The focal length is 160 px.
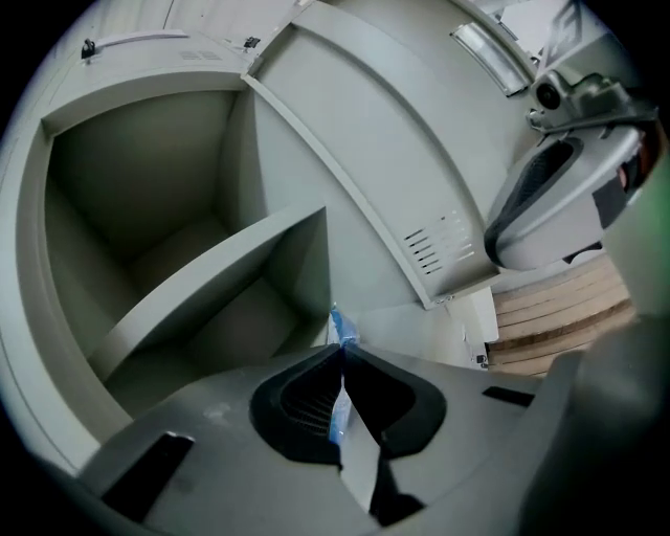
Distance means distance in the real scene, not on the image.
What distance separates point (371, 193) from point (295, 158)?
4.58 inches

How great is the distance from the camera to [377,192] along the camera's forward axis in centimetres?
16.2

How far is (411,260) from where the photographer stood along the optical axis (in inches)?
7.31

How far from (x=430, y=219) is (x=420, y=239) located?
0.026 m

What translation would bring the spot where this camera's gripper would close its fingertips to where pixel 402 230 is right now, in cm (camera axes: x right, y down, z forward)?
(6.8, -9.6, 6.4)

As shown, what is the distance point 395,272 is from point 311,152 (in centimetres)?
19.4

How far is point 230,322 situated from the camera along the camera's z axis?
0.365m

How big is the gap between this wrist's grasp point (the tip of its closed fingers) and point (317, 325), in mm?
301

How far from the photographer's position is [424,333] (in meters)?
0.169

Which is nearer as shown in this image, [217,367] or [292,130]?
[292,130]

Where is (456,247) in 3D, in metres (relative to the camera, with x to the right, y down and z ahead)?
(0.137, -0.023, 0.156)

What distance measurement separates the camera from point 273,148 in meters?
0.190

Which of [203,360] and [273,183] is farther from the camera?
[203,360]

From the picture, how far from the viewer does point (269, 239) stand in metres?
0.138

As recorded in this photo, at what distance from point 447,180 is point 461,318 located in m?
0.298

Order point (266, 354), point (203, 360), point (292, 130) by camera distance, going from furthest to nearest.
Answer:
point (266, 354)
point (203, 360)
point (292, 130)

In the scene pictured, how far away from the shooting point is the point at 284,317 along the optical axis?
0.464 m

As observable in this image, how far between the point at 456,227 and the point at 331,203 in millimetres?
156

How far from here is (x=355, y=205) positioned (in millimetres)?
188

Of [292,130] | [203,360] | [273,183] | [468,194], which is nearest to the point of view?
[468,194]

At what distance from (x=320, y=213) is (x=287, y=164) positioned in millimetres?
87

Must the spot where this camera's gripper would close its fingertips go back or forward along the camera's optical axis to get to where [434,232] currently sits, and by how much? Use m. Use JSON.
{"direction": "forward", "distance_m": 0.050}

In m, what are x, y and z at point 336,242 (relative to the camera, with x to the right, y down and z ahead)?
(-0.001, -0.038, 0.239)

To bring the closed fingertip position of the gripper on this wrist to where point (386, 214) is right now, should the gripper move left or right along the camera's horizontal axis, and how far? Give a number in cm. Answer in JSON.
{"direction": "right", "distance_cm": 4.8}

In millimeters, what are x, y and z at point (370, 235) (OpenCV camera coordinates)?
(43, -42, 202)

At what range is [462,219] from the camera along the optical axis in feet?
0.453

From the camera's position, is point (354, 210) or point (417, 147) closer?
point (417, 147)
